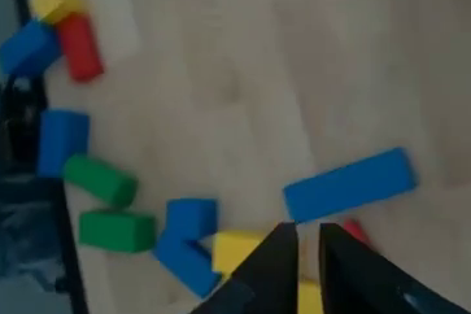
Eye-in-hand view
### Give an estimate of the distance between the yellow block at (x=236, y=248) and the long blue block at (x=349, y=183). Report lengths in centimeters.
9.6 cm

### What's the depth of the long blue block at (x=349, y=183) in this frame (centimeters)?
29.6 cm

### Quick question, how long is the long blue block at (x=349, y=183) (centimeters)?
9.3 cm

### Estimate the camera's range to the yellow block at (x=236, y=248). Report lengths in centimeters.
31.3 cm

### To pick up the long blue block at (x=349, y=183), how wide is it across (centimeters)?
3.0 cm

